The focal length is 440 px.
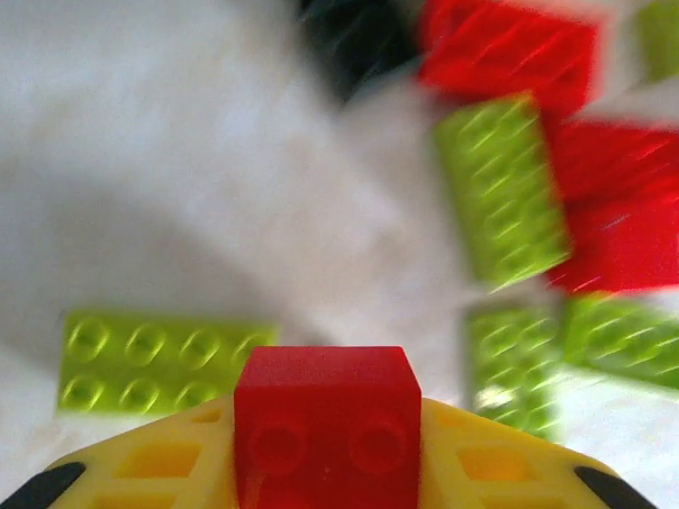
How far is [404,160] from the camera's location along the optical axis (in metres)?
0.171

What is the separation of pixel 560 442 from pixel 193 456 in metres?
0.174

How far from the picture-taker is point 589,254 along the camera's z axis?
0.160m

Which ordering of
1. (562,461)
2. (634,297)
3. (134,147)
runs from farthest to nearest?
(634,297)
(134,147)
(562,461)

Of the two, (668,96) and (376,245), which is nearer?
(376,245)

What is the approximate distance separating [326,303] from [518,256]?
0.233 ft

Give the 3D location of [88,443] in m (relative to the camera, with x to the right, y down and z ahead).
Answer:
(-0.086, 0.064, 0.146)

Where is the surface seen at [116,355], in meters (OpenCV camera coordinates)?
(-0.067, 0.030, 0.129)

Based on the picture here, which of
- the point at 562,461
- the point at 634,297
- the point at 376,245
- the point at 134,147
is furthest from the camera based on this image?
the point at 634,297

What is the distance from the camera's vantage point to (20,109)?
140 mm

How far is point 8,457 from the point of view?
140 millimetres

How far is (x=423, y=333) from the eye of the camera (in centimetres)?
17.4

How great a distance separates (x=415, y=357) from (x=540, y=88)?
0.109 meters

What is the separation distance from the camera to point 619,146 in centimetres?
16.9

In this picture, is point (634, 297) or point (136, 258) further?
point (634, 297)

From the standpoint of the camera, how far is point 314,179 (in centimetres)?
16.3

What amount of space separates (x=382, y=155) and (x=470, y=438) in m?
0.118

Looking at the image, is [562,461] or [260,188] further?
[260,188]

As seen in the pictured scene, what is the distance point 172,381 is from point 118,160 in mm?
76

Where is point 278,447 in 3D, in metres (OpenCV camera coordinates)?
(-0.010, 0.032, 0.072)

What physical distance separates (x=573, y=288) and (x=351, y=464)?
0.131 metres

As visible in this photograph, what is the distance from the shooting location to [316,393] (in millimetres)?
72

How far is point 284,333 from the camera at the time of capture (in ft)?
0.529
